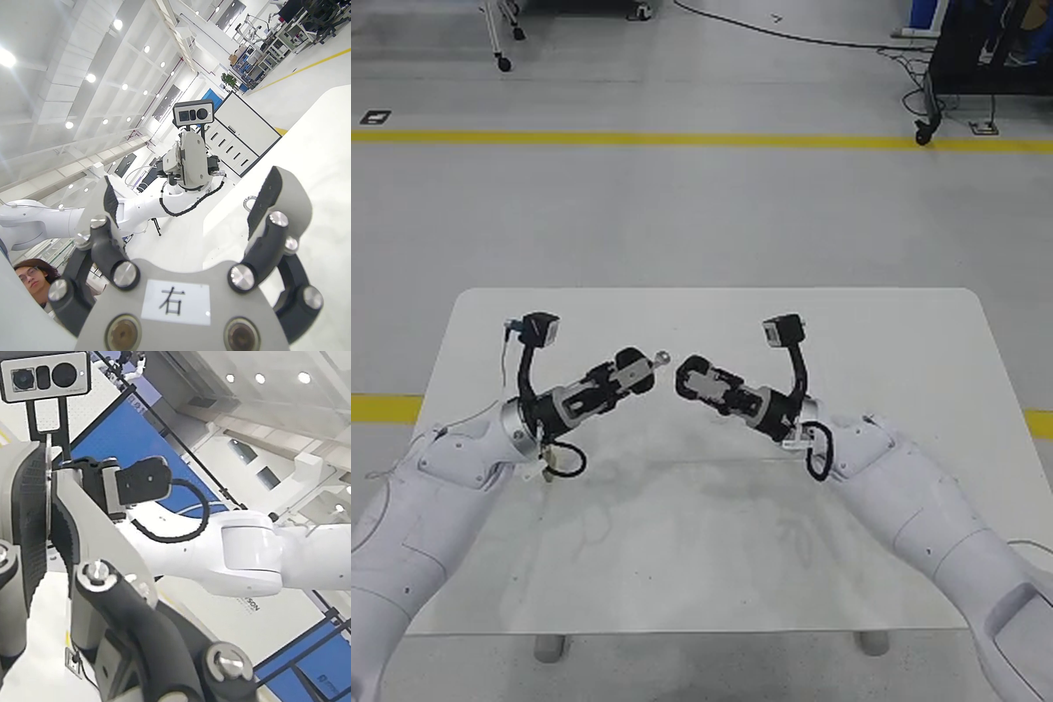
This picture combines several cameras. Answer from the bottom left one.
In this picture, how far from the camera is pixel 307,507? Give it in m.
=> Looks like 6.651 m.
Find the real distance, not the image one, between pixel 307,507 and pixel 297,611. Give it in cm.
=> They're about 278.1 cm apart.
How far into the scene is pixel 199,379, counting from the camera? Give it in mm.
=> It's roughly 7238 mm from the lens.
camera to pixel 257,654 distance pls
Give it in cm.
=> 430.6 cm from the camera.
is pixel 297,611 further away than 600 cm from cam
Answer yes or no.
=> no
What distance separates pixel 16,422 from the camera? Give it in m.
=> The depth is 3.004 m.
